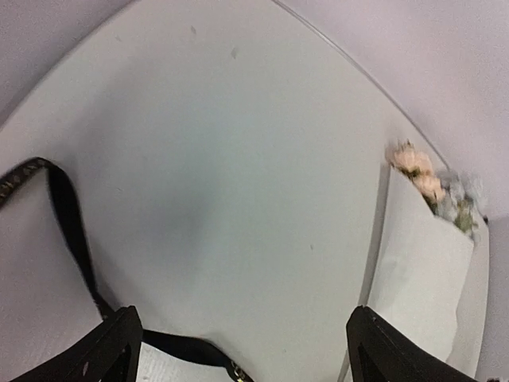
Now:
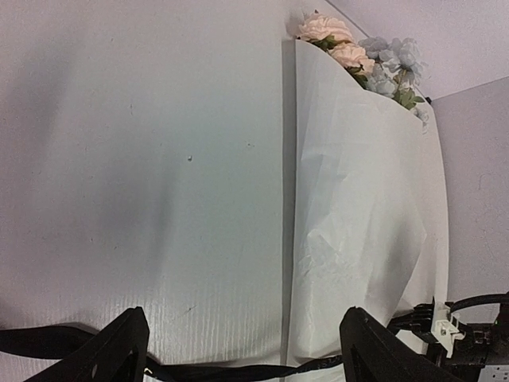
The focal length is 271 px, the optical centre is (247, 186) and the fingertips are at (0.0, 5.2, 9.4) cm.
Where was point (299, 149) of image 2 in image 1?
[381, 254]
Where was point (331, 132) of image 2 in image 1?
[405, 245]
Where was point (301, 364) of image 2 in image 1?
out of view
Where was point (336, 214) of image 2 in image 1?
[396, 306]
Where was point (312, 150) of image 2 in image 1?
[389, 257]
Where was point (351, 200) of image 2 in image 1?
[408, 298]
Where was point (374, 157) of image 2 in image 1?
[431, 269]
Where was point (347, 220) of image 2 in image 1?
[403, 312]
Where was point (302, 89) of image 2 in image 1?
[390, 209]
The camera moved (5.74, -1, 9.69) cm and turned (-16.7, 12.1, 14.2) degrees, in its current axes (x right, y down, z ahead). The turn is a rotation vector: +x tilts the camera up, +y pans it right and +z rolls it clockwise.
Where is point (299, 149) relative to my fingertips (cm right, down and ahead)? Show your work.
Same point in image 1: (381, 254)
Lens distortion: too large to triangulate
Depth by eye ≈ 26.0 cm
Right of the camera = (x − centre x) × depth / focal length = (299 − 247) × 26.0 / 271 = 5.0 cm
Down from the camera = (y − centre y) × depth / focal length = (149 − 186) × 26.0 / 271 = -3.5 cm
Offset = (right, down, depth) − fingertips = (5.0, -3.5, 26.0) − (0.0, 5.2, 9.4) = (5.0, -8.7, 16.6) cm
Would the fingertips close on that exact spot? no
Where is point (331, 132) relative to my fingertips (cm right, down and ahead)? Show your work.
Same point in image 1: (405, 245)
Lens distortion: too large to triangulate
Depth by eye ≈ 25.3 cm
Right of the camera ≈ 8.2 cm
Down from the camera ≈ -5.2 cm
Offset = (right, down, depth) − fingertips = (8.2, -5.2, 25.3) − (0.0, 5.2, 9.4) = (8.2, -10.4, 15.9) cm
Would the fingertips close on that exact spot? no
